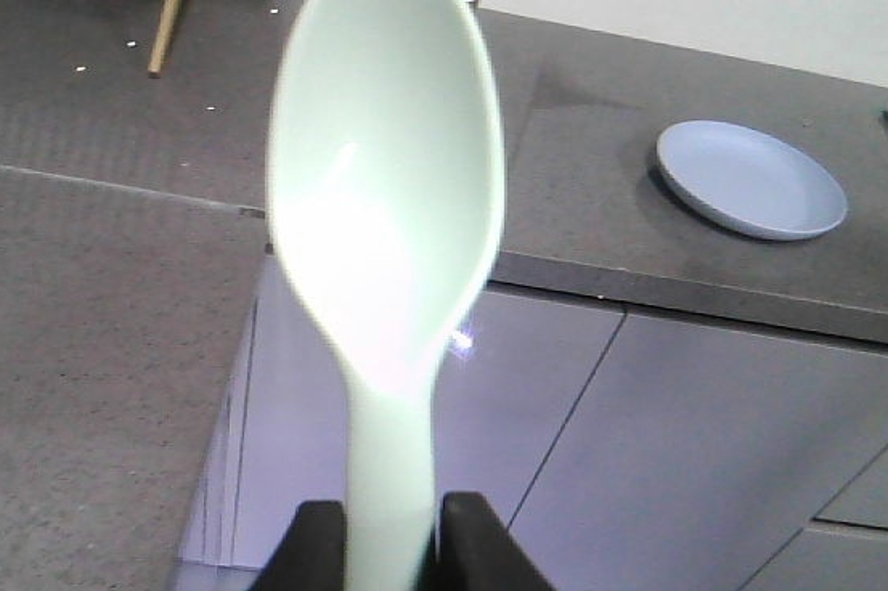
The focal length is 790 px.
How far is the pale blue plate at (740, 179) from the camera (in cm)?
89.2
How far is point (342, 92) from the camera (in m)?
0.15
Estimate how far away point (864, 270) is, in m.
0.89
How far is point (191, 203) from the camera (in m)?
0.77
